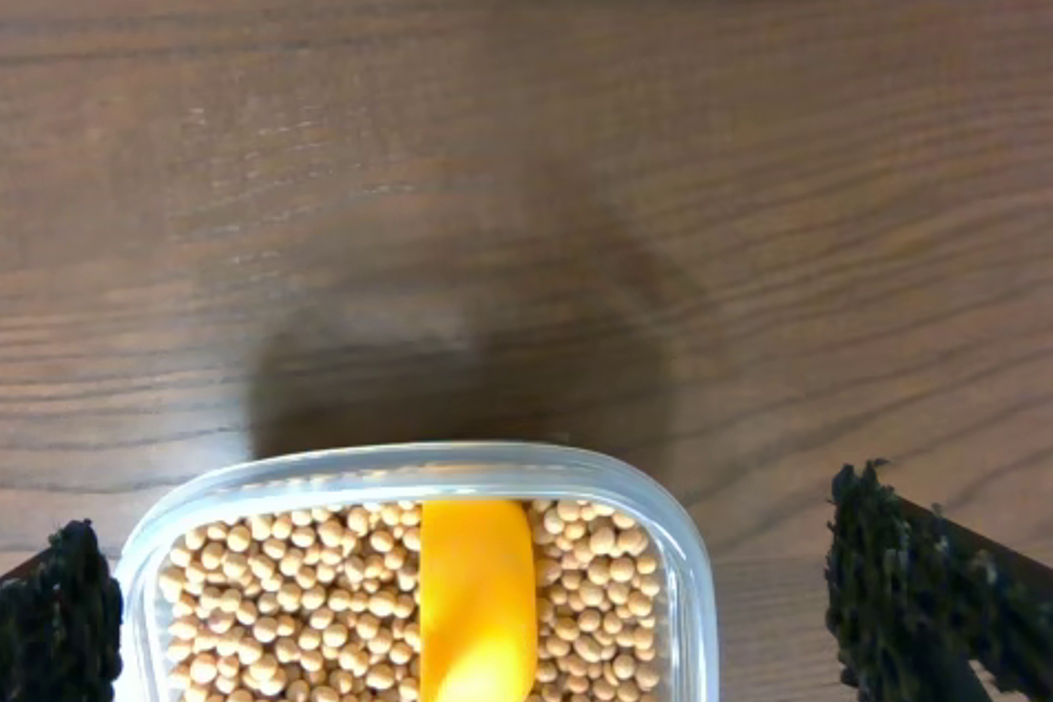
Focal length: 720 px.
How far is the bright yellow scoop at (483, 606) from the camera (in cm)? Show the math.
Actual size ≈ 2.9 cm
Endpoints: (421, 606), (534, 606)
Apparent size = 534 - 421 = 113 px
Depth = focal length * actual size / apparent size = 720 * 2.9 / 113 = 18.5 cm
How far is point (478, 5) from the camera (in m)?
0.232
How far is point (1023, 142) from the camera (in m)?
0.235
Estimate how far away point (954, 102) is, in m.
0.234
